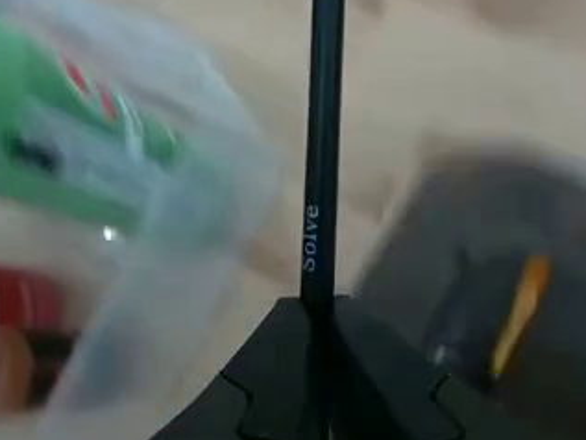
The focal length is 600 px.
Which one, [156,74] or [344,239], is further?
[156,74]

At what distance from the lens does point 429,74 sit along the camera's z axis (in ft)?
0.822

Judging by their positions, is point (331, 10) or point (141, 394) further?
point (141, 394)

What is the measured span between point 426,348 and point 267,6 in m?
0.171

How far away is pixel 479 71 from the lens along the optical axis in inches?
9.58

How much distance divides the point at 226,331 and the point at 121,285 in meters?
0.060

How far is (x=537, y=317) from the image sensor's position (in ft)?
0.718

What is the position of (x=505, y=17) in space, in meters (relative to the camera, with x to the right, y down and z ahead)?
(0.084, -0.080, 0.243)

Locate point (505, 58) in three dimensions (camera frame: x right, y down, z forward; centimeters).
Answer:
(8.3, -6.3, 24.0)

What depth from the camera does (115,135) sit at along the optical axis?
192 millimetres

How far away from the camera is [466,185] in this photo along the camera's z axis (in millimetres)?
237

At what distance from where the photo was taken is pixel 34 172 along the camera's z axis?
171 millimetres

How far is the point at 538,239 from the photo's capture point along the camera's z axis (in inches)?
8.81

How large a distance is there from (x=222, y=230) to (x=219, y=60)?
83 mm

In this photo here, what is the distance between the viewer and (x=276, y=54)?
0.279 meters

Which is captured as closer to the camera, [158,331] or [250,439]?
[250,439]

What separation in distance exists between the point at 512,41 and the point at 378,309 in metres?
0.118

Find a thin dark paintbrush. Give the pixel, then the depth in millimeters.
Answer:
[322, 104], 107 millimeters
